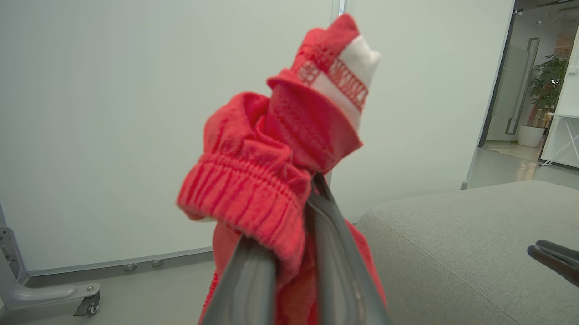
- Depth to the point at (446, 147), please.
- I'd say 1134mm.
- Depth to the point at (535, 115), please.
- I'd say 3883mm.
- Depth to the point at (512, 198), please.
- I'd say 701mm.
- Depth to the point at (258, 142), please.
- I'd say 67mm.
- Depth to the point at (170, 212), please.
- I'd say 724mm.
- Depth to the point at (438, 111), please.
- I'd say 1036mm.
